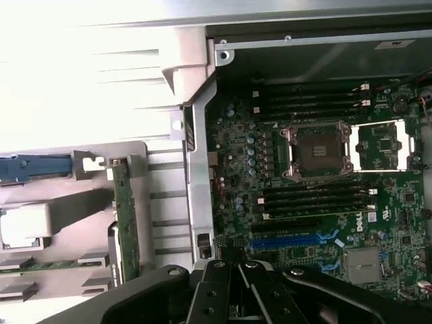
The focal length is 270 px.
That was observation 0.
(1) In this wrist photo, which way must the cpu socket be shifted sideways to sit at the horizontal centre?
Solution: left
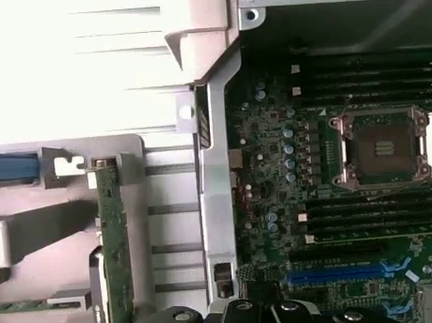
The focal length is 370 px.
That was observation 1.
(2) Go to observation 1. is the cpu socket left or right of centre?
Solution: right
